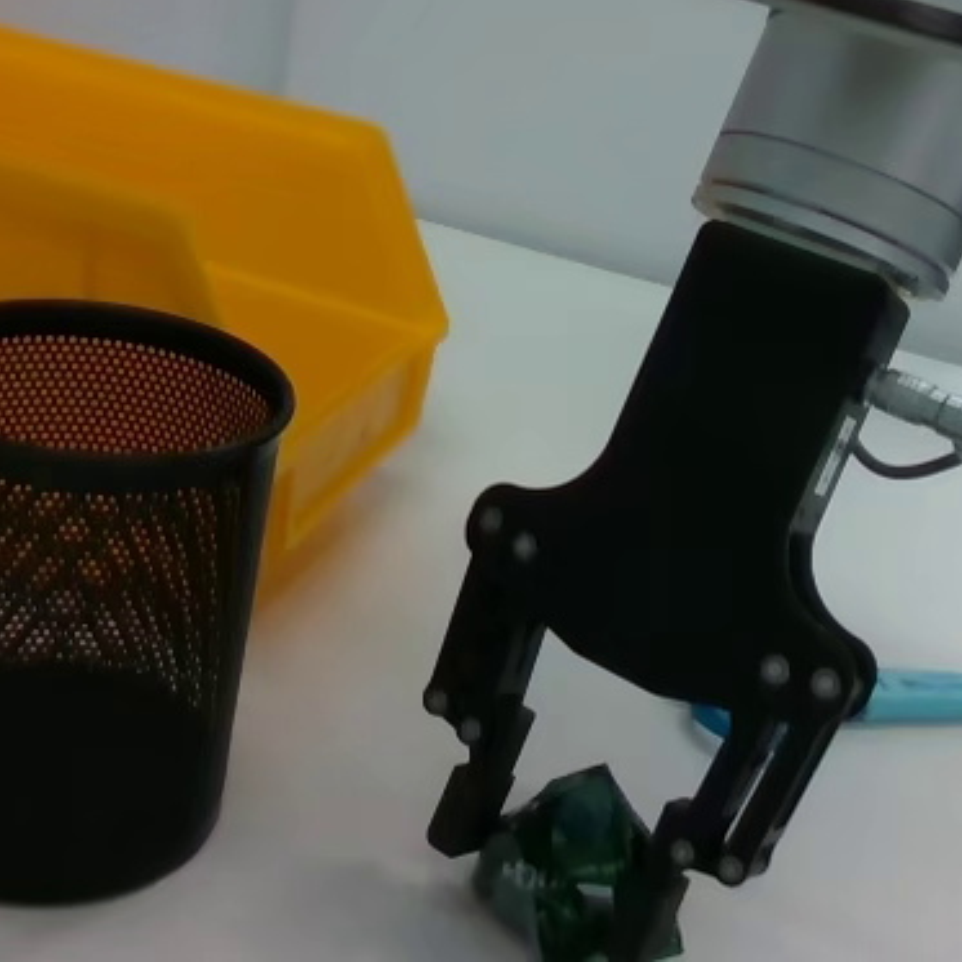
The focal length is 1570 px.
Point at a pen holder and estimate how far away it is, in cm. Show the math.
Location: (127, 594)
Edge pixels: (63, 901), (91, 306)
Span in the image = √((91 − 63)² + (901 − 306)²) = 596 px
True span ≈ 12.8 cm
Depth = focal length × true span / span in the image = 1570 × 12.8 / 596 = 33.7 cm
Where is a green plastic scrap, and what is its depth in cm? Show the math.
Location: (563, 852)
Edge pixels: (522, 809), (612, 912)
Span in the image = √((612 − 522)² + (912 − 809)²) = 137 px
True span ≈ 2.8 cm
Depth = focal length × true span / span in the image = 1570 × 2.8 / 137 = 32.1 cm
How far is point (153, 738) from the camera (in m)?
0.324
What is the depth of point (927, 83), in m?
0.274
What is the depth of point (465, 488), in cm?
54.7
